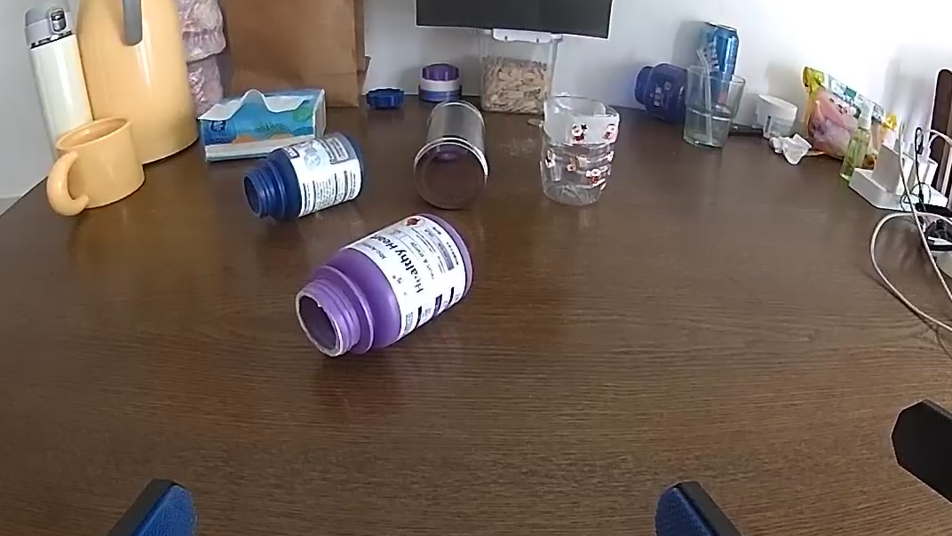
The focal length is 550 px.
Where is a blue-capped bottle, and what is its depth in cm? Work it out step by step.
Pixel: (301, 179)
Edges: (246, 197), (361, 158)
Size in pixels = √((361 - 246)² + (197 - 158)²) = 121 px
True size ≈ 10.2 cm
Depth = focal length × true size / size in pixels = 550 × 10.2 / 121 = 46.4 cm
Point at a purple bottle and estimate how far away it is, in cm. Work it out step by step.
Pixel: (409, 271)
Edges: (303, 328), (466, 246)
Size in pixels = √((466 - 303)² + (328 - 246)²) = 182 px
True size ≈ 10.8 cm
Depth = focal length × true size / size in pixels = 550 × 10.8 / 182 = 32.6 cm
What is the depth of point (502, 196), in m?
0.50
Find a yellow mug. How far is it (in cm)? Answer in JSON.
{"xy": [99, 167], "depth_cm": 48.1}
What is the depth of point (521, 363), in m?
0.33
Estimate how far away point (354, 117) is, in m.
0.69
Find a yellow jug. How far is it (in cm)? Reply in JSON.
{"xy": [128, 22], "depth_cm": 46.3}
